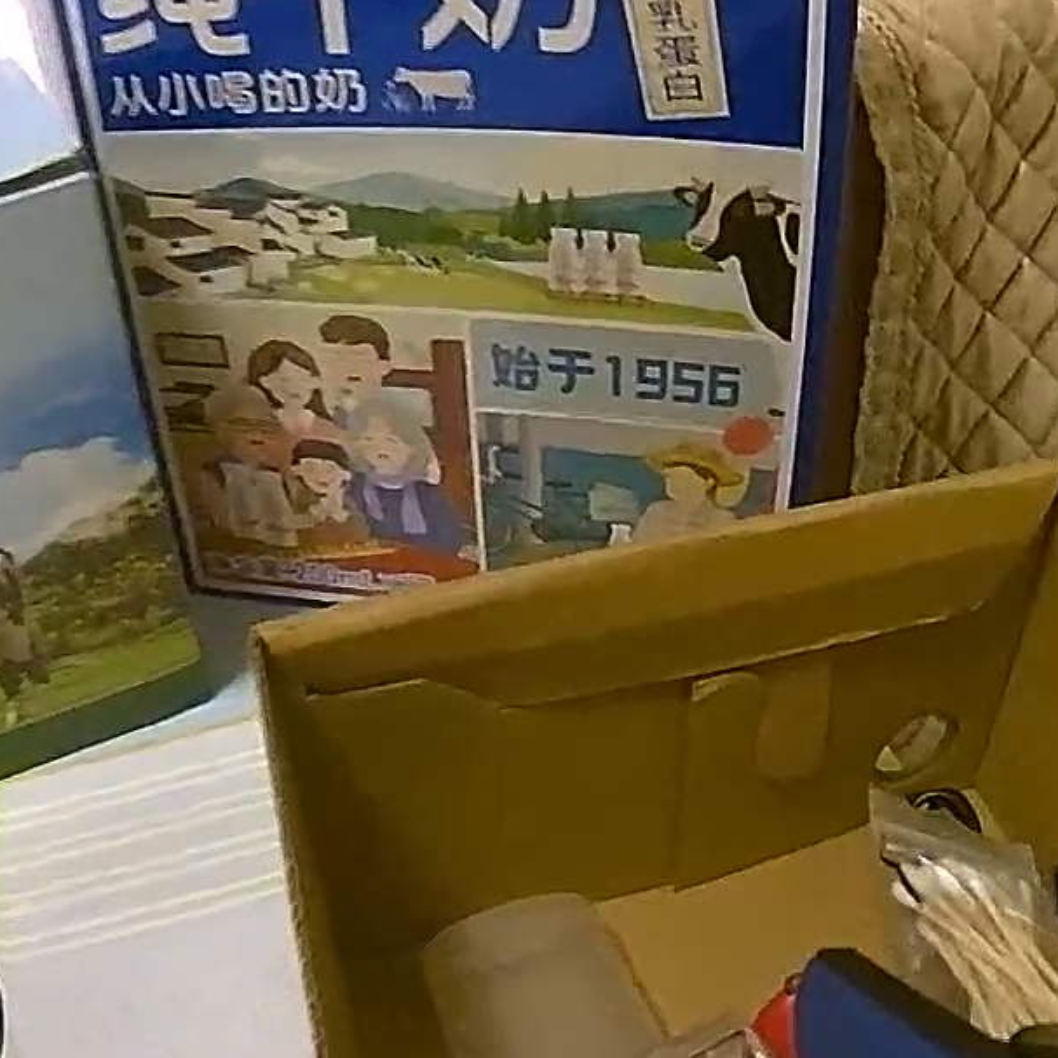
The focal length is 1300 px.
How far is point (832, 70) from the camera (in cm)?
29.5
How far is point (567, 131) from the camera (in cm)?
32.8
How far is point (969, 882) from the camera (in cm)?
29.5
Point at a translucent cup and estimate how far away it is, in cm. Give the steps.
Location: (535, 996)
Edges: (443, 1042), (634, 966)
Apparent size = √((634 - 443)² + (1042 - 966)²) = 206 px
Actual size ≈ 5.5 cm
Distance = focal length × actual size / apparent size = 1300 × 5.5 / 206 = 34.7 cm
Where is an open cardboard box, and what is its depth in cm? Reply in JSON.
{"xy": [492, 691], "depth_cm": 30.2}
